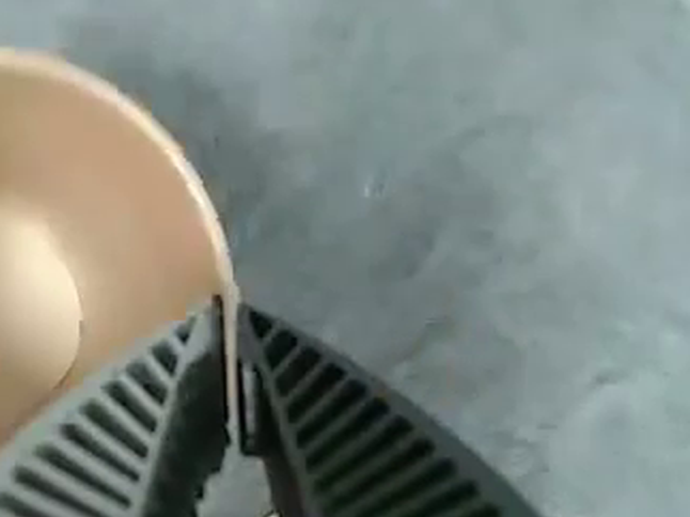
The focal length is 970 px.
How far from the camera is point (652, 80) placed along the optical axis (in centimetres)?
28.3

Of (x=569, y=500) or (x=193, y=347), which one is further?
(x=569, y=500)

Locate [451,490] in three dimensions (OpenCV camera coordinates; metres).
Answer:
(0.010, 0.023, 0.097)

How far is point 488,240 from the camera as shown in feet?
0.864

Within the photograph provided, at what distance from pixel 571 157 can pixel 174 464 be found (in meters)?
0.194

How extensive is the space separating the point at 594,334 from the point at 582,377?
0.50 inches

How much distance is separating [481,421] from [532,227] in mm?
55

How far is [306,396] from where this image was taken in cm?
11.4

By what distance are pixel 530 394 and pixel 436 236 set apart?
0.173ft

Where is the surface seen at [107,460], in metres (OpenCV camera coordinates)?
(-0.024, 0.021, 0.100)

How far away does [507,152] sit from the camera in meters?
0.264

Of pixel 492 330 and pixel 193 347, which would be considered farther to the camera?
pixel 492 330

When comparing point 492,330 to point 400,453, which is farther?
point 492,330

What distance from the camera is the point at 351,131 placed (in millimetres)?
245

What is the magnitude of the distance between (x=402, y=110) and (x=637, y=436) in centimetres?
11.8

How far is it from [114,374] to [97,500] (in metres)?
0.020

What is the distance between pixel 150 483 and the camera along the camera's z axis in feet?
0.318

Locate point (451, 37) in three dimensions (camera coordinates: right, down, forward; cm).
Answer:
(2.8, -5.8, 25.6)

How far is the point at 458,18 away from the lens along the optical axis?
25.6 cm

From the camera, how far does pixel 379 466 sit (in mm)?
100

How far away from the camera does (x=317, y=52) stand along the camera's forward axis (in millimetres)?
242
